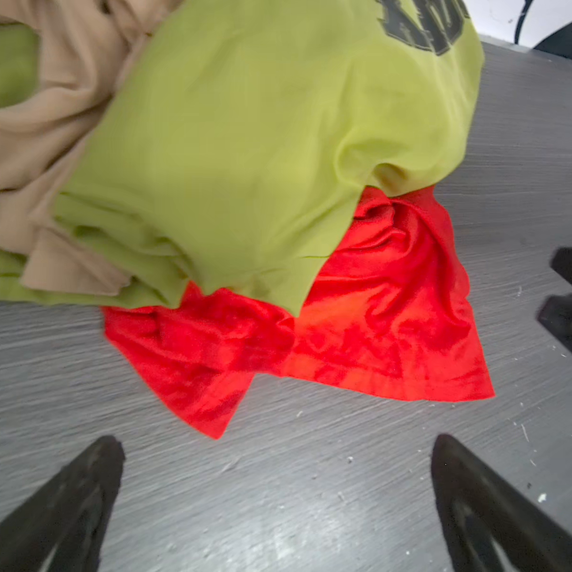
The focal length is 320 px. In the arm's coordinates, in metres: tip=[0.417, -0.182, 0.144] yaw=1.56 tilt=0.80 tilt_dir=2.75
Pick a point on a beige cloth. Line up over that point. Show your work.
Beige cloth: at (7, 173)
Going straight down, the gripper lands at: (197, 410)
Offset right in the picture ~ -0.106 m
Offset up in the picture ~ 0.111 m
Picture right, in the arm's axes = (cos(yaw), sin(yaw)) = (cos(1.56), sin(1.56)) = (0.011, 1.000)
Picture up, in the arm's axes = (-sin(yaw), cos(yaw)) = (-1.000, 0.011)
Move = offset right * picture right + offset up * picture up = -0.106 * (0.011, 1.000) + 0.111 * (-1.000, 0.011) = (-0.112, -0.105) m
Target = tip + move = (0.417, -0.182) + (-0.112, -0.105) = (0.305, -0.287) m
Length of the move = sqrt((-0.112)**2 + (-0.105)**2) = 0.154 m
Lined up before the move (within 0.02 m)? 0.154 >= 0.02, so no
